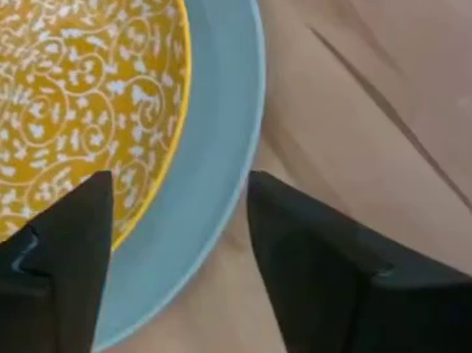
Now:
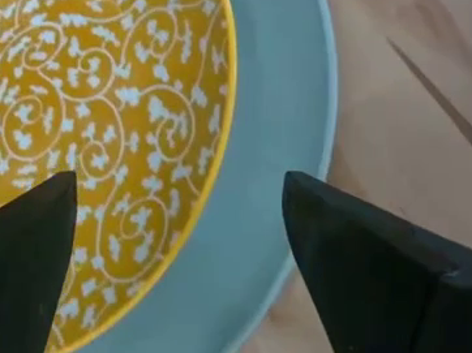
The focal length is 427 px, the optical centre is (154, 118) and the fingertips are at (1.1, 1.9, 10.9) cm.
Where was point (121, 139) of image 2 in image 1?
[112, 121]
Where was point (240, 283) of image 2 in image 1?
[201, 212]
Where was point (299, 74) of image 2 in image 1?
[238, 54]
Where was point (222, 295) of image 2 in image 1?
[188, 223]
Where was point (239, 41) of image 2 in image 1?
[192, 34]
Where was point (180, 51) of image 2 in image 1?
[153, 48]
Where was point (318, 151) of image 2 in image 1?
[254, 105]
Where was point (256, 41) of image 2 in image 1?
[206, 34]
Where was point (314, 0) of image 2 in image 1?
out of view
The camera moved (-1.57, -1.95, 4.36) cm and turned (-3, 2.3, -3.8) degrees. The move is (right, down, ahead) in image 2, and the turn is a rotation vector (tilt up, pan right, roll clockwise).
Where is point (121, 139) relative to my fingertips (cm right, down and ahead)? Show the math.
Same point in image 1: (112, 121)
Lens distortion: small
Corrected for the turn = (112, 121) rotated by (3, -2.3, 3.8) degrees = (95, 95)
Disparity in y = 95 - 139 = -44 px
Pixels from centre = 95 - 118 = -23 px
Depth = (focal length × move down - pixels from centre × move ahead) / disparity = (427 × (-1.95) - (-23) × 4.36) / (-44) = (-832.65 - (-100.28)) / (-44) = -732.37 / (-44) = 16.6 cm
Right of the camera = (x - centre x) × depth / focal length = (121 - 154) × 16.6 / 427 = -1.3 cm
Down from the camera = (y - centre y) × depth / focal length = (139 - 118) × 16.6 / 427 = 0.8 cm
Offset = (right, down, depth) - fingertips = (-1.3, 0.8, 16.6) - (1.1, 1.9, 10.9) = (-2.4, -1.1, 5.7) cm
If I closed now, would that point be between the fingertips? no
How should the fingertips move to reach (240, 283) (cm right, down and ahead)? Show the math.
Same point in image 1: (201, 212)
Lens distortion: small
Corrected for the turn = (201, 212) rotated by (3, -2.3, 3.8) degrees = (178, 191)
Disparity in y = 191 - 283 = -92 px
Pixels from centre = 191 - 118 = 73 px
Depth = (focal length × move down - pixels from centre × move ahead) / disparity = (427 × (-1.95) - 73 × 4.36) / (-92) = (-832.65 - 318.28) / (-92) = -1150.93 / (-92) = 12.5 cm
Right of the camera = (x - centre x) × depth / focal length = (240 - 154) × 12.5 / 427 = 2.5 cm
Down from the camera = (y - centre y) × depth / focal length = (283 - 118) × 12.5 / 427 = 4.8 cm
Offset = (right, down, depth) - fingertips = (2.5, 4.8, 12.5) - (1.1, 1.9, 10.9) = (1.4, 2.9, 1.6) cm
If I closed now, would that point be between the fingertips? no
